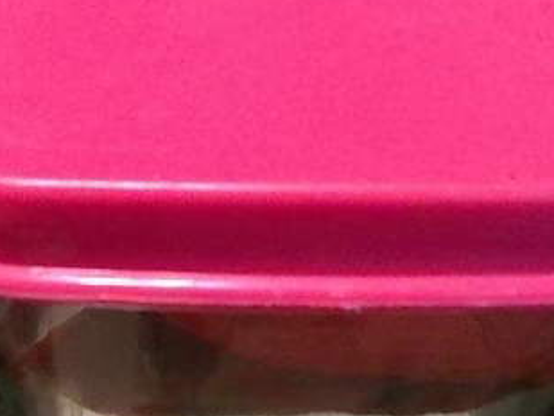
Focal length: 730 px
I'd like to know the distance between pixel [511, 352] and the bright pink lid @ [312, 40]. Roughly is fine. Use a full sentence.
Answer: The 3D distance between pixel [511, 352] and the bright pink lid @ [312, 40] comes to 3 cm.
Give the depth of the bright pink lid @ [312, 40] relative to the camera. Roughly is fine. Use a full sentence.
Answer: Seen from the camera, the bright pink lid @ [312, 40] lies at a depth of 6 cm.
What's the 3D distance pixel [531, 395] to pixel [133, 58]? Roughly is fine. Use a full sentence.
Answer: The 3D distance between pixel [531, 395] and pixel [133, 58] comes to 5 cm.
How far is pixel [350, 122] from pixel [33, 47]? Roughly is fine. Tell me briefly.
Answer: Straight-line distance, pixel [350, 122] to pixel [33, 47]: 3 cm.
How far is pixel [277, 22] from where the picture was taken? Roughly is fine. Use a full sentence.
Answer: The depth at pixel [277, 22] is 6 cm.
how far is it pixel [77, 18] to pixel [277, 22]
Roughly is fine. Use a full sentence.
Answer: The real-world distance between pixel [77, 18] and pixel [277, 22] is approximately 2 cm.
